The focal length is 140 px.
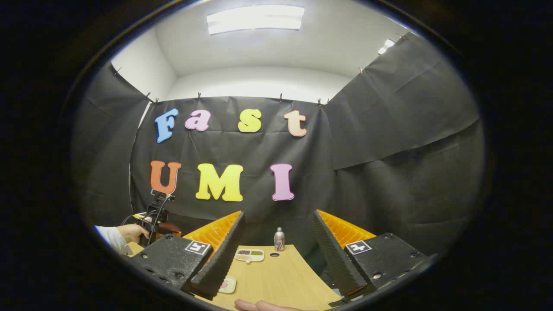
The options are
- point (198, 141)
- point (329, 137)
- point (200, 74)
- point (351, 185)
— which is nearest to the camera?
point (351, 185)

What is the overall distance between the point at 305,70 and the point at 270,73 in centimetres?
66.8

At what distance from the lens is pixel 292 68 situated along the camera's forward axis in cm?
192.4

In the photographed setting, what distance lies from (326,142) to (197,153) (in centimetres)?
103.3

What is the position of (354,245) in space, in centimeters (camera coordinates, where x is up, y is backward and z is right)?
(-6.8, -6.6, 5.3)

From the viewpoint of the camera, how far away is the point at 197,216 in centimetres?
78.5

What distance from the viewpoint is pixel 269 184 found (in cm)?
95.7

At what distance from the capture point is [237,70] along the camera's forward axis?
5.715 feet

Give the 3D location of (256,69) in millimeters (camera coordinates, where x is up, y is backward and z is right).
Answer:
(1667, -1813, -344)

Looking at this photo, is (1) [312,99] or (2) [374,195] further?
(1) [312,99]

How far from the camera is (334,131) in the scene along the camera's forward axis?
1066 mm

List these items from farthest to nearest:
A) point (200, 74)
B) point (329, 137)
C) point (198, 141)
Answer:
point (200, 74)
point (329, 137)
point (198, 141)

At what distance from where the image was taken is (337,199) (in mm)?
944

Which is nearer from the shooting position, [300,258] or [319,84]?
[300,258]

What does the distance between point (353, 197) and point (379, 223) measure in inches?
11.38

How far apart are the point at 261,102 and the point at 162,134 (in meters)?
0.936

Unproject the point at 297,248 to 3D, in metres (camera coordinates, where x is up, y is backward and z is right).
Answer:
(-0.780, -0.841, 0.147)

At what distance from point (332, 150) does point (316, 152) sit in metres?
0.142

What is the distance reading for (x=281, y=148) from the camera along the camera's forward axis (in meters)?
1.042

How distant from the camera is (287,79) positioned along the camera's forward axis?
5.900ft

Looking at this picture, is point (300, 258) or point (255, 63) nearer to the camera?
point (300, 258)

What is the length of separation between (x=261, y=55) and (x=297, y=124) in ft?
5.690

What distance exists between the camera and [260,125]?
107.4 centimetres
